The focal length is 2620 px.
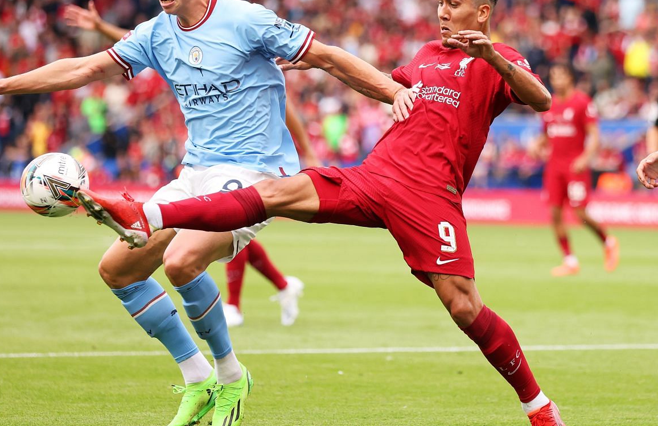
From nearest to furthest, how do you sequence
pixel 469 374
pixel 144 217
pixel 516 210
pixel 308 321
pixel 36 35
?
pixel 144 217 → pixel 469 374 → pixel 308 321 → pixel 516 210 → pixel 36 35

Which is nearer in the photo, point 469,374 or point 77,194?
point 77,194

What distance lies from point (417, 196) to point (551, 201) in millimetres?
22392

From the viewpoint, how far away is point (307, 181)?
12.1 metres

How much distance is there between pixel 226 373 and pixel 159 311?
0.48m

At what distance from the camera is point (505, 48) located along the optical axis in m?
12.3

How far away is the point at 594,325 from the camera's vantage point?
75.4ft

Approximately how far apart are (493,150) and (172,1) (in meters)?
42.9

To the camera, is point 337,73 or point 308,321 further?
point 308,321

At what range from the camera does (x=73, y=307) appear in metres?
24.9

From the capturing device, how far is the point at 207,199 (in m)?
11.6

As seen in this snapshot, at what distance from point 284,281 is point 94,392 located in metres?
7.69

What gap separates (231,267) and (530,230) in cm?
2882

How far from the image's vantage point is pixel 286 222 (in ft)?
185

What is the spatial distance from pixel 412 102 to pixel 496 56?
2.97 feet

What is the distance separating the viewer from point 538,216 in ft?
178

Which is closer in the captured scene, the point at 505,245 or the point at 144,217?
the point at 144,217

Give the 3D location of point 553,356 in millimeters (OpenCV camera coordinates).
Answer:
(1638, 1046, 19097)

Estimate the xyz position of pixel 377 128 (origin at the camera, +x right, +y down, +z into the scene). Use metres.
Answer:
(1.08, -1.87, 58.28)

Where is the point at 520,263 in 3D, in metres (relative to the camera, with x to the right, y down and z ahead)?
(2.65, 0.69, 36.28)

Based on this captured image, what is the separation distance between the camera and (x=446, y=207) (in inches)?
482

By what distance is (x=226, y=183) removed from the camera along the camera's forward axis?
13279 millimetres

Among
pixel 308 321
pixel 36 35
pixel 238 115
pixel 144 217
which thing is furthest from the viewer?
pixel 36 35
